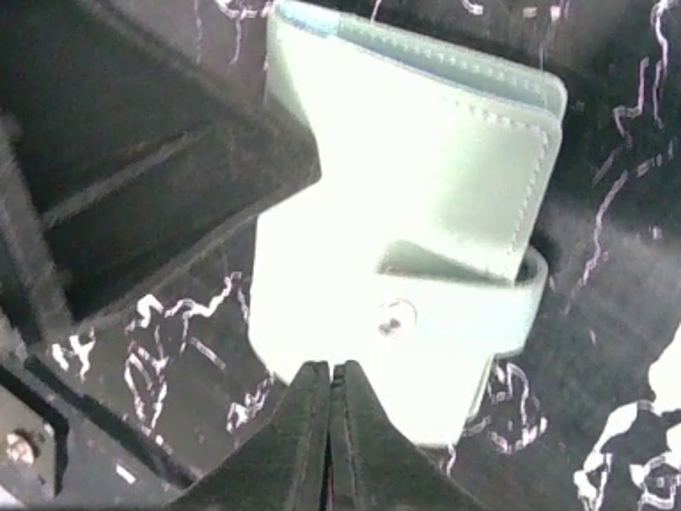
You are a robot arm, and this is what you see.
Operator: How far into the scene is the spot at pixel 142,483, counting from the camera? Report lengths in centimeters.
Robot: About 36.9 centimeters.
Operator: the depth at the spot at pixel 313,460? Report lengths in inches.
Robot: About 3.6 inches.
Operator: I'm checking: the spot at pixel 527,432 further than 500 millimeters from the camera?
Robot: No.
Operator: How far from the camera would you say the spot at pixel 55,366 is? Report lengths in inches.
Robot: About 13.9 inches.
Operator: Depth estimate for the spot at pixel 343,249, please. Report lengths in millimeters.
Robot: About 197 millimeters.
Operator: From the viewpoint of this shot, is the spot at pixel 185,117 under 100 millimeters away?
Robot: No.
